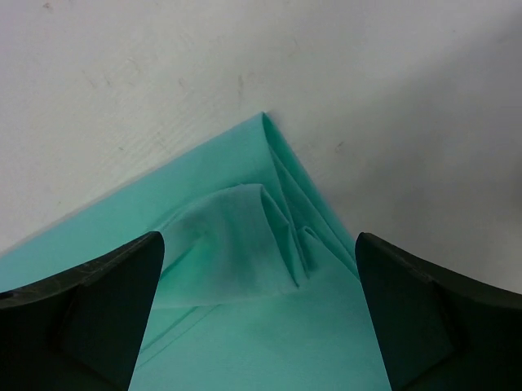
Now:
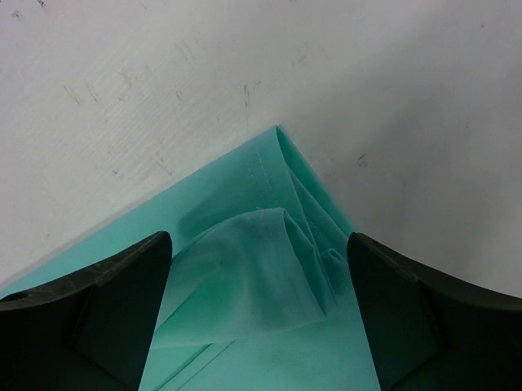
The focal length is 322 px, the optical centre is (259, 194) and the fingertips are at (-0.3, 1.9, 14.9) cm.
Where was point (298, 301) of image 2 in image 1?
[273, 272]
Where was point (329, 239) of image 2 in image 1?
[305, 217]
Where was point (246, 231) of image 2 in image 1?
[228, 205]
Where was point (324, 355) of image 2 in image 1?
[299, 325]
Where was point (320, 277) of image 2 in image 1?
[293, 251]
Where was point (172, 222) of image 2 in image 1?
[166, 196]
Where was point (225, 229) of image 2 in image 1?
[210, 202]
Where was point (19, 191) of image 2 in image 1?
[37, 162]
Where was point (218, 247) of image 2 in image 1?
[203, 218]
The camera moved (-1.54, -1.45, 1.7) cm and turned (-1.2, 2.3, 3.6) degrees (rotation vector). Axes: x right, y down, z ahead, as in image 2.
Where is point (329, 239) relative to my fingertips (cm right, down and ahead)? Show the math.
Match in image 1: (305, 217)
Lens distortion: small
Without the rotation = (305, 217) rotated by (1.2, -2.3, -3.6) degrees = (293, 208)
Shift in x = 293 - 329 = -36 px
Pixels from centre = 293 - 259 = 34 px
Depth = (focal length * move right - pixels from centre * move ahead) / shift = (322 * (-1.54) - 34 * 1.7) / (-36) = (-495.88 - 57.8) / (-36) = -553.68 / (-36) = 15.4 cm
Right of the camera = (x - centre x) * depth / focal length = (329 - 259) * 15.4 / 322 = 3.3 cm
Down from the camera = (y - centre y) * depth / focal length = (239 - 194) * 15.4 / 322 = 2.2 cm
Offset = (right, down, depth) - fingertips = (3.3, 2.2, 15.4) - (-0.3, 1.9, 14.9) = (3.6, 0.3, 0.5) cm
Is that point where the fingertips would close? maybe
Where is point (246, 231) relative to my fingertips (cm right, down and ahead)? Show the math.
Match in image 1: (228, 205)
Lens distortion: small
Without the rotation = (228, 205) rotated by (1.2, -2.3, -3.6) degrees = (215, 201)
Shift in x = 215 - 246 = -31 px
Pixels from centre = 215 - 259 = -44 px
Depth = (focal length * move right - pixels from centre * move ahead) / shift = (322 * (-1.54) - (-44) * 1.7) / (-31) = (-495.88 - (-74.8)) / (-31) = -421.08 / (-31) = 13.6 cm
Right of the camera = (x - centre x) * depth / focal length = (246 - 259) * 13.6 / 322 = -0.5 cm
Down from the camera = (y - centre y) * depth / focal length = (231 - 194) * 13.6 / 322 = 1.6 cm
Offset = (right, down, depth) - fingertips = (-0.5, 1.6, 13.6) - (-0.3, 1.9, 14.9) = (-0.2, -0.3, -1.3) cm
Is that point where the fingertips would close? maybe
